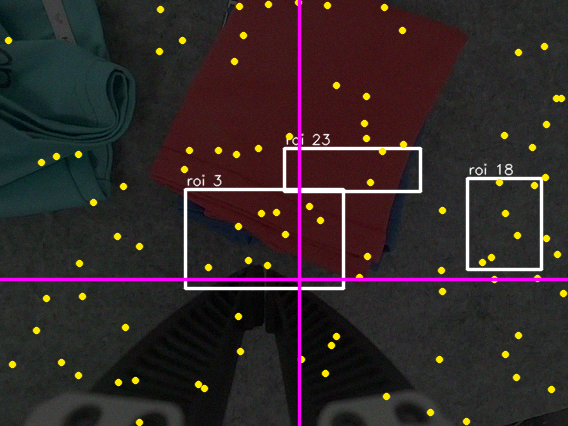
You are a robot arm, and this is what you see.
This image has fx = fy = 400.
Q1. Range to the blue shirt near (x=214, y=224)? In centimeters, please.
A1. 25.2

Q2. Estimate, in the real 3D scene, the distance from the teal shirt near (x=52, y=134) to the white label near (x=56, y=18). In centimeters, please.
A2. 7.2

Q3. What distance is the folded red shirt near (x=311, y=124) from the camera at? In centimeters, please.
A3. 23.0

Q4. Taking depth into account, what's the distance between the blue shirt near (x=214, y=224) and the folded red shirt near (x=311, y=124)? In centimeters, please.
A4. 8.5

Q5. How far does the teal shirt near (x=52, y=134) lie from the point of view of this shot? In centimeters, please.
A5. 22.4

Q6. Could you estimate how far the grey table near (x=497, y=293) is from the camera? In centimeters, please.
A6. 31.8

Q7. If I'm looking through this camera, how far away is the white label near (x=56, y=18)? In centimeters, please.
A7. 23.6

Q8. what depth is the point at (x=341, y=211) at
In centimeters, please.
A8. 22.5

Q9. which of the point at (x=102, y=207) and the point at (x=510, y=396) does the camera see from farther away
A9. point at (x=510, y=396)

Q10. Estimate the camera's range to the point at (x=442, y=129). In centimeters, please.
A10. 30.1

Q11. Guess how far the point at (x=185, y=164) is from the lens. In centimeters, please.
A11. 22.7

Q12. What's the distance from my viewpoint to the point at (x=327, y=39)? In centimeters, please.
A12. 23.6

